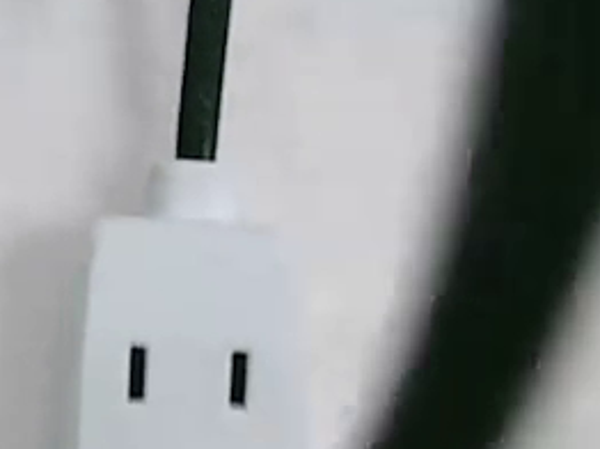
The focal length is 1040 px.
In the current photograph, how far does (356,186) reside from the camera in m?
0.165

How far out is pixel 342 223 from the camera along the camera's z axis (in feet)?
0.540

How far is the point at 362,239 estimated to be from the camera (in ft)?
0.541

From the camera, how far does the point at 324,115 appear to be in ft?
0.539

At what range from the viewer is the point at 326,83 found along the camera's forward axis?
16.5 centimetres

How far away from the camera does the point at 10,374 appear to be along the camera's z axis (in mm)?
149

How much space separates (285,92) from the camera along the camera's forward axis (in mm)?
163

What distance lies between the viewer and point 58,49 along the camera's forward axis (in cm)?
15.4
